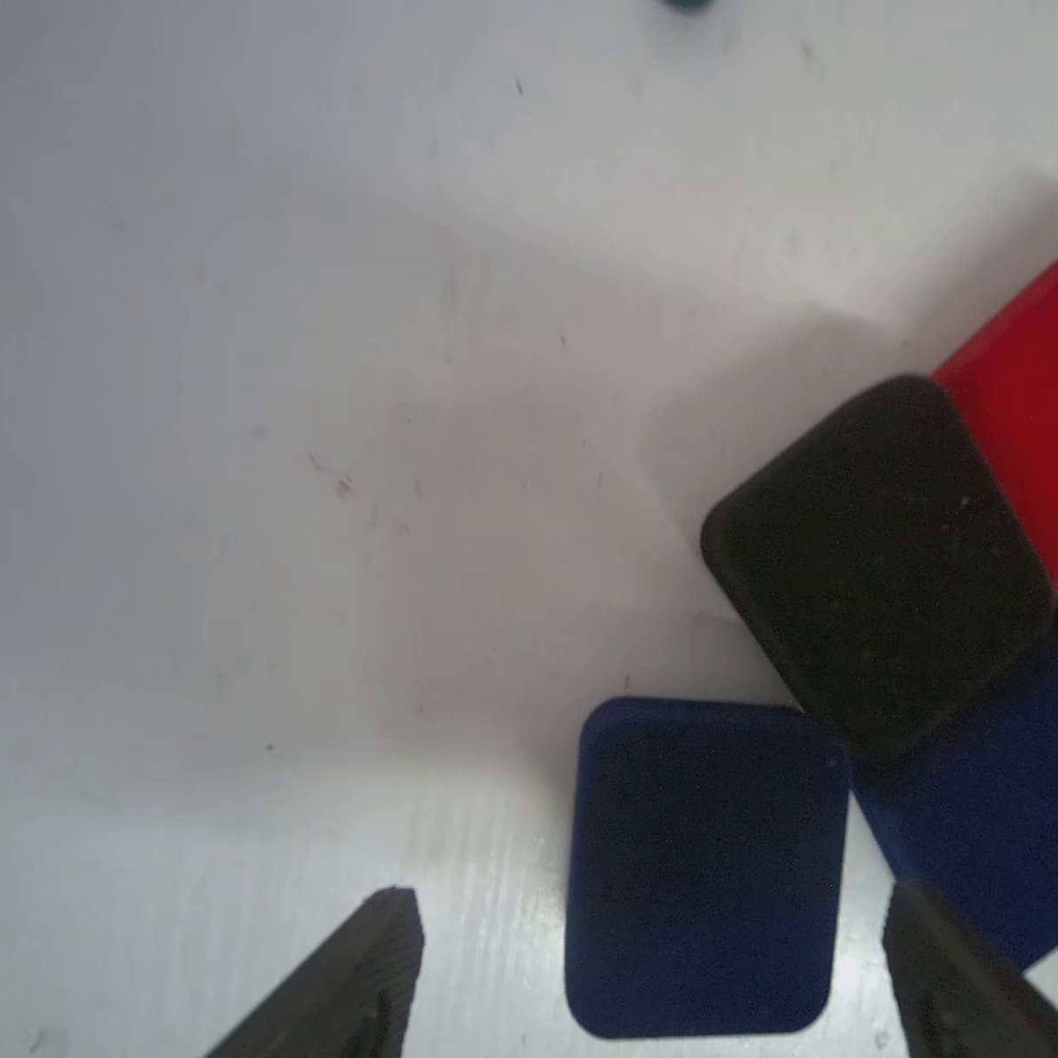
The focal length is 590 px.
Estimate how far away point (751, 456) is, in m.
0.134
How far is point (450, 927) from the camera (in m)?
0.133
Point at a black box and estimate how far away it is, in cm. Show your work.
Location: (881, 567)
Opposite edges: (798, 438), (972, 695)
Apparent size = √((972 − 798)² + (695 − 438)²) = 310 px
Actual size ≈ 6.1 cm
Distance = focal length × actual size / apparent size = 590 × 6.1 / 310 = 11.6 cm
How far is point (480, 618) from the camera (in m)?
0.130
